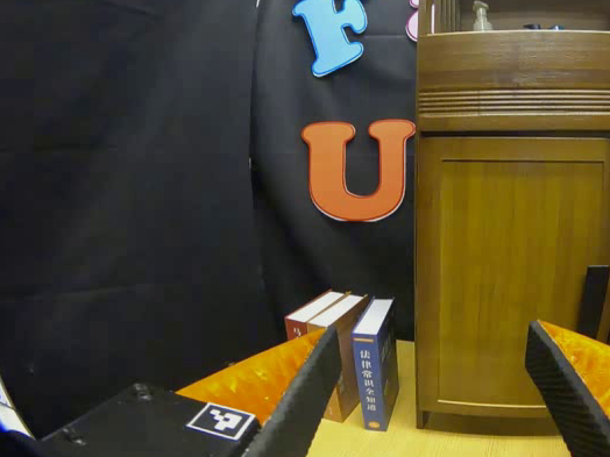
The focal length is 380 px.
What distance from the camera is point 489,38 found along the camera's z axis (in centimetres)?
36.1

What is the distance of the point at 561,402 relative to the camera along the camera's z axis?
91 mm

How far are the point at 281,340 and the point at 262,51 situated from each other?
3.204 ft

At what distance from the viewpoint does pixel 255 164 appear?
3.493 feet

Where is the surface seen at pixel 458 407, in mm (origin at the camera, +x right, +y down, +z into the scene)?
(215, 346, 515)

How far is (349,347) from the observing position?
589 millimetres

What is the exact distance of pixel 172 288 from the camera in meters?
0.88

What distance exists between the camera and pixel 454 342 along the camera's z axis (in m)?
0.48

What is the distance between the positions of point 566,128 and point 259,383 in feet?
1.40

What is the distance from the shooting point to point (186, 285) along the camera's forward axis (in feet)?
2.98

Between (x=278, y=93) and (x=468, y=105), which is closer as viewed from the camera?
(x=468, y=105)

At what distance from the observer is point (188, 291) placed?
91.0 centimetres

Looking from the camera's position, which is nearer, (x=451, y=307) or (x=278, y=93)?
(x=451, y=307)

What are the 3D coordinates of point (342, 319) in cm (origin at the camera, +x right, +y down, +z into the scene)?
(5.2, 16.3, 57.8)

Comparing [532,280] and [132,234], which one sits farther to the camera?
[132,234]

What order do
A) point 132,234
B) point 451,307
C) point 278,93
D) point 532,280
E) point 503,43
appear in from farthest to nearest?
point 278,93 → point 132,234 → point 451,307 → point 532,280 → point 503,43

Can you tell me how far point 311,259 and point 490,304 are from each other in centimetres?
65.8

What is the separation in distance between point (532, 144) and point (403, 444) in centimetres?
58.2

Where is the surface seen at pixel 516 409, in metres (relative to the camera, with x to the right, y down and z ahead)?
(0.293, 0.349, 0.463)

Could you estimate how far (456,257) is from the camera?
44.6cm

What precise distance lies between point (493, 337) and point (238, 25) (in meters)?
1.04

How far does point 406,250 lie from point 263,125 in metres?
0.56

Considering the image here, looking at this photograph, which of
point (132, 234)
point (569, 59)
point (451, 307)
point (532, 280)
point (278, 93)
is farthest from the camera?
point (278, 93)
